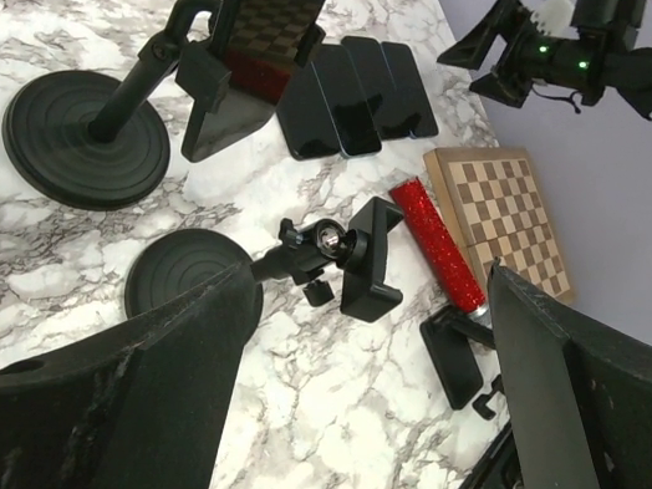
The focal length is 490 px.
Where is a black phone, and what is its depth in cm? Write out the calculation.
Location: (346, 101)
Endpoints: (333, 45), (369, 153)
Size in pixels = sqrt((369 - 333)^2 + (153 - 45)^2) = 114 px
Physical size ≈ 14.5 cm
Depth = focal length * physical size / size in pixels = 490 * 14.5 / 114 = 62.3 cm
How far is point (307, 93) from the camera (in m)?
0.56
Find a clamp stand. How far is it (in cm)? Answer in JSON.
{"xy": [183, 259], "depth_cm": 38.6}
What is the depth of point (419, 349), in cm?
57.5
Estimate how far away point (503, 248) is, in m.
0.73
